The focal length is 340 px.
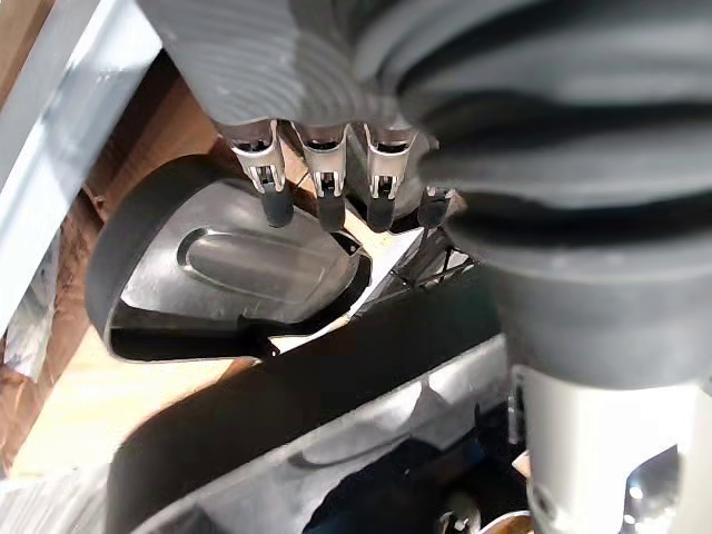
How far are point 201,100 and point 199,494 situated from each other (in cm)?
12.2

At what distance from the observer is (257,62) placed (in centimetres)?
6.5

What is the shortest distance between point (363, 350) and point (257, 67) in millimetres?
113

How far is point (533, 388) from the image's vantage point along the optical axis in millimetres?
63

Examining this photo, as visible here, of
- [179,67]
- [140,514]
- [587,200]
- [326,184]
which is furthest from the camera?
[326,184]

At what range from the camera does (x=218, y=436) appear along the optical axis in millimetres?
127

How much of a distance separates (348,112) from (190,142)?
0.163 m

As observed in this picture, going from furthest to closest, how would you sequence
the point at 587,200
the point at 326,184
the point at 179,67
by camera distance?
the point at 326,184, the point at 179,67, the point at 587,200

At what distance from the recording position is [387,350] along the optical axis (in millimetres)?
154

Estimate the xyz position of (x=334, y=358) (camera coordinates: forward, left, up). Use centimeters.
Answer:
(14.7, 1.4, -3.6)

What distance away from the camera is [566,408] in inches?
2.31

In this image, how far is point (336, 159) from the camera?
140mm

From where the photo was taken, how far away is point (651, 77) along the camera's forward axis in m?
0.039

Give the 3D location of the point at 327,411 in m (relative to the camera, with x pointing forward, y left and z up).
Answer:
(0.128, 0.015, -0.050)

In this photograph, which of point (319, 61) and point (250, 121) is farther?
point (250, 121)

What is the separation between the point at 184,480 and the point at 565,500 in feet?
0.385

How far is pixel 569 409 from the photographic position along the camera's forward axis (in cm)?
5.8

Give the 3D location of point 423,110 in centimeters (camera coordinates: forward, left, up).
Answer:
(6.0, -1.0, 2.9)

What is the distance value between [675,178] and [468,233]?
30 mm

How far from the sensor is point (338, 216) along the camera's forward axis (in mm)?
168

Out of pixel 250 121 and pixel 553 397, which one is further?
pixel 250 121

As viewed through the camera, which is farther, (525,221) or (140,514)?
(140,514)

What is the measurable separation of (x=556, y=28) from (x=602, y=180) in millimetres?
19
